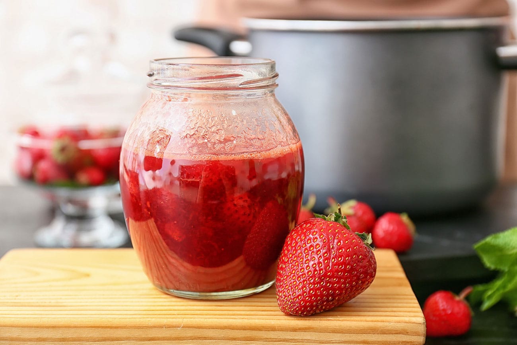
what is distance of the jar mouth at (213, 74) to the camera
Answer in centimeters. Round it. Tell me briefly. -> Depth: 43 centimetres.
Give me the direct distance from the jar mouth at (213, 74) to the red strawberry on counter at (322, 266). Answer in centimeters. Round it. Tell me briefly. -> approx 10 centimetres
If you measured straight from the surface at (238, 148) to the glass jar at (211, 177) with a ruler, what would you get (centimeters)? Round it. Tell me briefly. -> About 2 centimetres.
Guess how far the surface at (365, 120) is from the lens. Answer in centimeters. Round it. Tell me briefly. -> Depth: 59 centimetres.
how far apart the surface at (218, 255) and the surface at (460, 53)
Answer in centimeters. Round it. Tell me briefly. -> About 24 centimetres, straight-line.
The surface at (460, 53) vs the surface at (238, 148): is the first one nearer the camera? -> no
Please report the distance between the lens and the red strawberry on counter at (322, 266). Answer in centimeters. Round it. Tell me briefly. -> Estimated at 42 centimetres.
